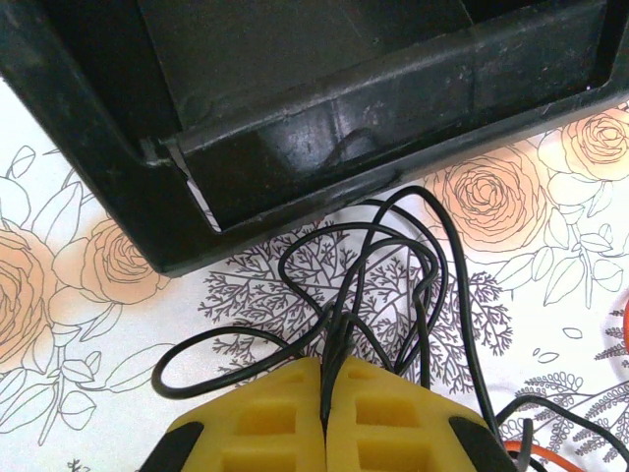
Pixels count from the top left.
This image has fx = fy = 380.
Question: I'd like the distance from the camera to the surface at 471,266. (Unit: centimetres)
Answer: About 11.0 cm

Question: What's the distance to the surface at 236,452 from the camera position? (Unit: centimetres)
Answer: About 5.9 cm

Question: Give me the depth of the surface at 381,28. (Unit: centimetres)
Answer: About 12.0 cm

